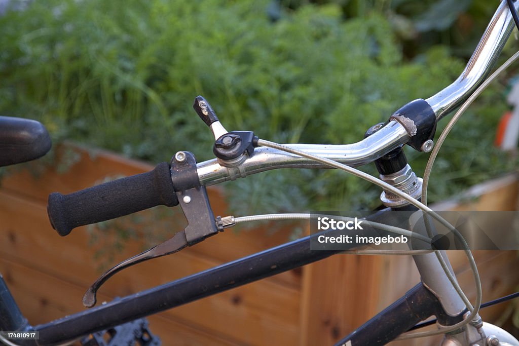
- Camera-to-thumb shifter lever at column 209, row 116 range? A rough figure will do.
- 84 cm
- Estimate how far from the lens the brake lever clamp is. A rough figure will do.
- 86 cm
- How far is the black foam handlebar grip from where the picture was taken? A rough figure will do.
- 87 cm
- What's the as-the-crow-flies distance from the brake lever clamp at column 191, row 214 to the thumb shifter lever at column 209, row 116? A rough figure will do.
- 10 cm
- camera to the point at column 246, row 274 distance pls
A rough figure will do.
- 101 cm
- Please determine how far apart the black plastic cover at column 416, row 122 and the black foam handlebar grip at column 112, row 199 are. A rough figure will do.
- 31 cm
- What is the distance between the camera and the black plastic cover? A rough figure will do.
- 85 cm
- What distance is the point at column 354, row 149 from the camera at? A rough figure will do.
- 85 cm
